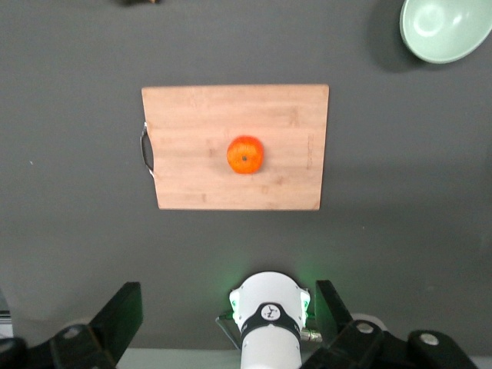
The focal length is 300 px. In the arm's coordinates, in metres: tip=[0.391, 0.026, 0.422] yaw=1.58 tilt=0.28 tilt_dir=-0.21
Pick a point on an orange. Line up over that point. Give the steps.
Orange: pixel (244, 150)
Where the gripper would land: (255, 147)
Gap right in the picture ≈ -0.017 m
Gap up in the picture ≈ -0.004 m
Picture right, in the arm's axes = (cos(yaw), sin(yaw)) = (cos(1.58), sin(1.58)) = (-0.009, 1.000)
Picture up, in the arm's axes = (-sin(yaw), cos(yaw)) = (-1.000, -0.009)
Move = gap right × picture right + gap up × picture up = -0.017 × (-0.009, 1.000) + (-0.004) × (-1.000, -0.009) = (0.004, -0.017) m
Target = tip + move = (0.391, 0.026) + (0.004, -0.017) = (0.395, 0.009) m
Distance to move = √(0.004² + (-0.017)²) = 0.017 m
Lined up already (within 0.02 m)? 0.017 < 0.02, so yes
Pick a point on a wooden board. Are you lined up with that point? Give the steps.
Wooden board: pixel (194, 122)
Where the gripper would land: (255, 147)
Gap right in the picture ≈ -0.113 m
Gap up in the picture ≈ 0.036 m
Picture right, in the arm's axes = (cos(yaw), sin(yaw)) = (cos(1.58), sin(1.58)) = (-0.009, 1.000)
Picture up, in the arm's axes = (-sin(yaw), cos(yaw)) = (-1.000, -0.009)
Move = gap right × picture right + gap up × picture up = -0.113 × (-0.009, 1.000) + 0.036 × (-1.000, -0.009) = (-0.035, -0.113) m
Target = tip + move = (0.391, 0.026) + (-0.035, -0.113) = (0.356, -0.087) m
Distance to move = √((-0.035)² + (-0.113)²) = 0.118 m
Lined up (within 0.02 m)? 0.118 ≥ 0.02, so no
